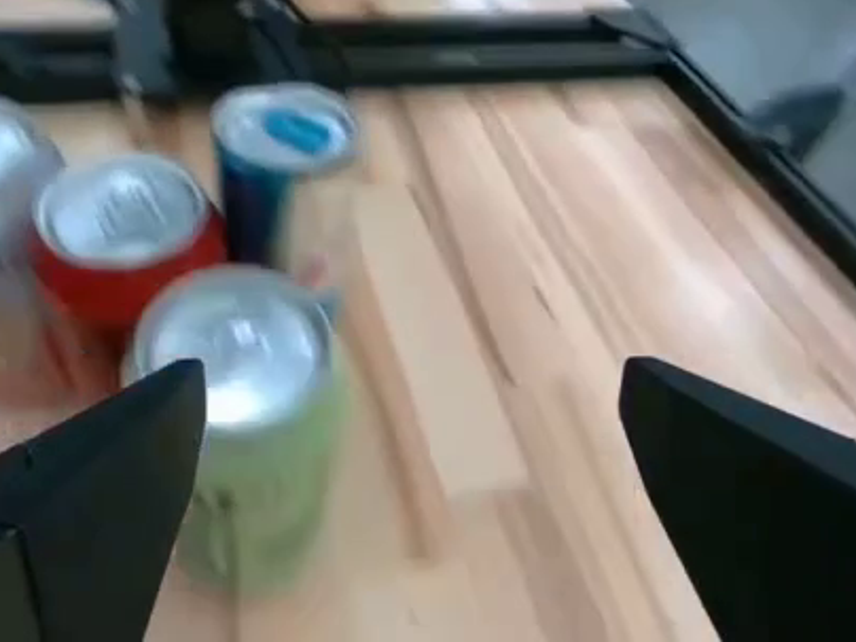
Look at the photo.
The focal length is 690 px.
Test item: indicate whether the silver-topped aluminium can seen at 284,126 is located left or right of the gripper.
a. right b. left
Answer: b. left
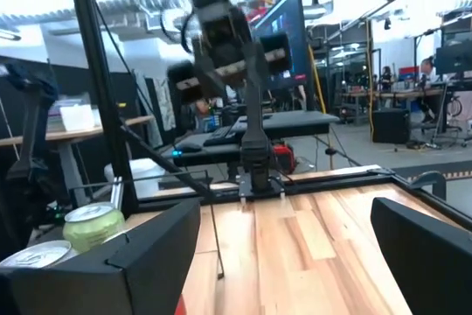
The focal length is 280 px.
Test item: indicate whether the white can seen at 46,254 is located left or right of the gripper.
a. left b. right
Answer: a. left
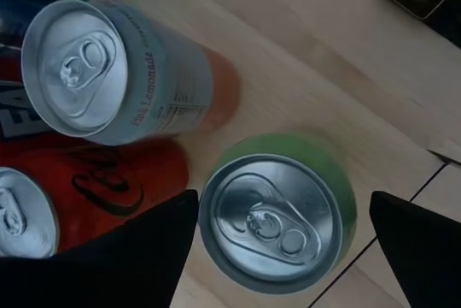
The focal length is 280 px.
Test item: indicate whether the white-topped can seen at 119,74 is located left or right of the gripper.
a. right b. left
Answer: b. left
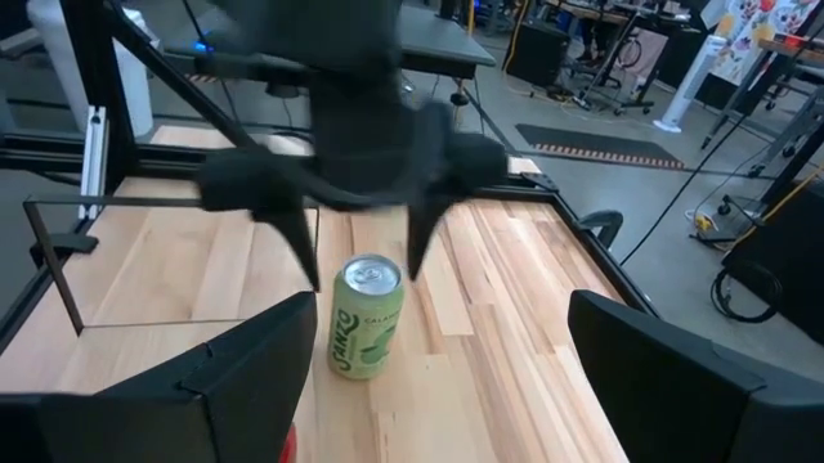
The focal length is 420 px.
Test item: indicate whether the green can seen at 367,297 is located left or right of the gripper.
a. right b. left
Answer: b. left
